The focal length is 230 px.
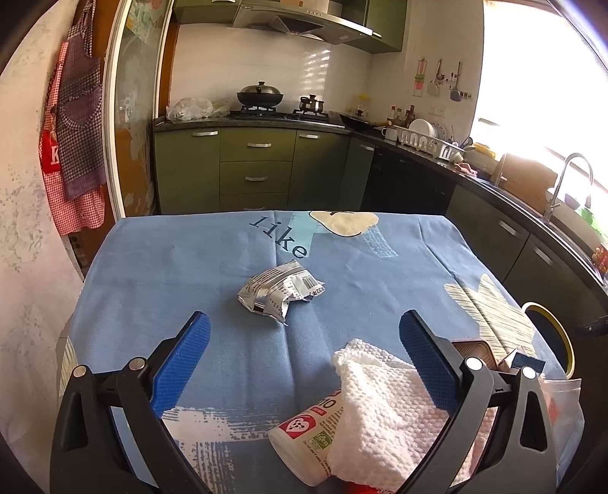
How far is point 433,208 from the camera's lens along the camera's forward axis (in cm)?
96.1

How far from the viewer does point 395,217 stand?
40.0 cm

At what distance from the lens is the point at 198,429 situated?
0.117 meters

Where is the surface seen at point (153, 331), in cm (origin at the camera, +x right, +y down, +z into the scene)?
(-13.5, 7.3, 17.4)

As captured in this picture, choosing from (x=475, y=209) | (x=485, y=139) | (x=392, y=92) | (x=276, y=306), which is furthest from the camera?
(x=392, y=92)

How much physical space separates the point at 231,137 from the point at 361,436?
142.3 cm

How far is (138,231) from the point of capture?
10.46 inches

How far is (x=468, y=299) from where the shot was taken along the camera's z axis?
10.62 inches

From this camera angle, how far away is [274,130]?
128.0 centimetres

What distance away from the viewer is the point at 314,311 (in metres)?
0.229

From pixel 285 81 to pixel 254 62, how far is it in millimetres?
304

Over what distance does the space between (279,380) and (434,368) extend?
0.129 m

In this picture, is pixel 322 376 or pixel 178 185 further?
pixel 178 185

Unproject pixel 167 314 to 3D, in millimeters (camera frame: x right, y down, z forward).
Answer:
(-128, 61, 192)

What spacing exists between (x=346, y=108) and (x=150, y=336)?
7.260 feet

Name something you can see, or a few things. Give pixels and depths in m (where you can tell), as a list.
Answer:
- white towel (384, 402)
- tipped white tub (304, 436): 0.094 m
- crumpled silver wrapper (279, 290): 0.205 m

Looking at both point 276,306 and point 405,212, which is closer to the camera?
point 276,306

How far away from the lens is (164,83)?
110.8 centimetres
